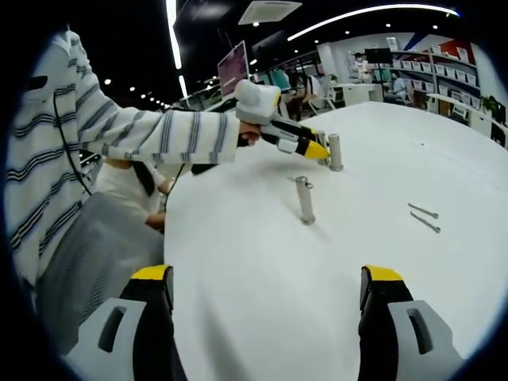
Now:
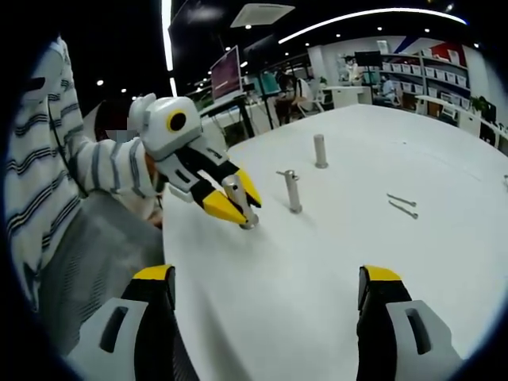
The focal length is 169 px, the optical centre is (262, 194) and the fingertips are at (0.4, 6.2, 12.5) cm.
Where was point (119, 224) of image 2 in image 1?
[118, 228]
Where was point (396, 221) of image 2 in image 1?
[416, 234]
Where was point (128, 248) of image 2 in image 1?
[128, 251]
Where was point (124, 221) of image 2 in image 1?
[123, 225]
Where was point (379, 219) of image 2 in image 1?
[399, 233]
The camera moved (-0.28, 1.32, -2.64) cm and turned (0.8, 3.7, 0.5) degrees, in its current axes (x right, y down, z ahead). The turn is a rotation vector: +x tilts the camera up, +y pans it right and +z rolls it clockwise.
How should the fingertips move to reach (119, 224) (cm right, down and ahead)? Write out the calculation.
Same point in image 1: (118, 228)
Lens distortion: too large to triangulate
Depth ~ 21.1 cm
Right of the camera ~ -24.6 cm
Down from the camera ~ 5.1 cm
From the fingertips = (right, down, depth) - fingertips = (-24.6, 5.1, 21.1) - (0.4, 6.2, 12.5) = (-25.0, -1.1, 8.6) cm
Would the fingertips close on that exact spot? no
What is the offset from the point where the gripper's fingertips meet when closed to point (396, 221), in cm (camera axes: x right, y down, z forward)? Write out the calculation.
Same point in image 1: (416, 234)
Lens distortion: too large to triangulate
Depth ~ 16.7 cm
Right of the camera ~ 17.4 cm
Down from the camera ~ 3.5 cm
From the fingertips = (right, down, depth) - fingertips = (17.4, 3.5, 16.7) - (0.4, 6.2, 12.5) = (17.0, -2.7, 4.2) cm
Would the fingertips close on that exact spot? no
